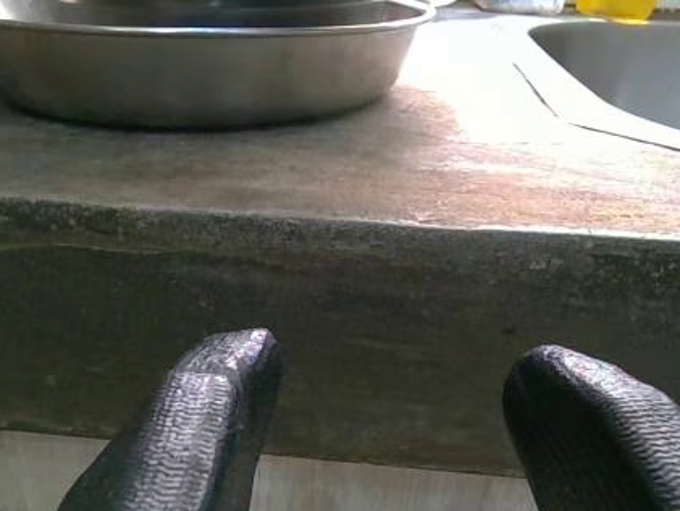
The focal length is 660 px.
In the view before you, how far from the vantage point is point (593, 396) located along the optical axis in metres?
0.077

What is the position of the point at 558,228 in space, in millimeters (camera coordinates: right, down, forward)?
(52, -6, 155)

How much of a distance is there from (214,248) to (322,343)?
3.7 centimetres

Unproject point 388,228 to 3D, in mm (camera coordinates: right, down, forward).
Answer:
(12, -6, 156)

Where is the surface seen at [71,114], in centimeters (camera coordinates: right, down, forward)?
(-9.1, -4.8, 22.6)

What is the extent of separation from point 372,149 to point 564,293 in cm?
8.0

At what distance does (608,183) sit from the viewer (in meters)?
0.185

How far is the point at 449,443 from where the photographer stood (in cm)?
18.3

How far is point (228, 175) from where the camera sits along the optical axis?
0.602 ft

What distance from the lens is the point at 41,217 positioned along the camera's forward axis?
0.539ft

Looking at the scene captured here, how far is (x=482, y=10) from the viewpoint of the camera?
0.598m

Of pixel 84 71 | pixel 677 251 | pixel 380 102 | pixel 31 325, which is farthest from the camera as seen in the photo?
pixel 380 102

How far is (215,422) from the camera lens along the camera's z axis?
0.228ft

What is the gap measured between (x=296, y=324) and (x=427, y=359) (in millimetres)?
35

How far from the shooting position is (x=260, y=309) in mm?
168

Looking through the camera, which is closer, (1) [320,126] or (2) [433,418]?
(2) [433,418]

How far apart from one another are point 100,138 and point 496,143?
0.129 meters

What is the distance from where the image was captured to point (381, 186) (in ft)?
0.583

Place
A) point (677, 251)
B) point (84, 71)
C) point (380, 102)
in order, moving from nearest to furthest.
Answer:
point (677, 251), point (84, 71), point (380, 102)

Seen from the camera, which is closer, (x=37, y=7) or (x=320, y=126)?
(x=320, y=126)

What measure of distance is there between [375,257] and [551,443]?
0.081m

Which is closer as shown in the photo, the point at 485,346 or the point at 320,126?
the point at 485,346

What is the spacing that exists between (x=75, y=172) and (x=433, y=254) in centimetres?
10.1
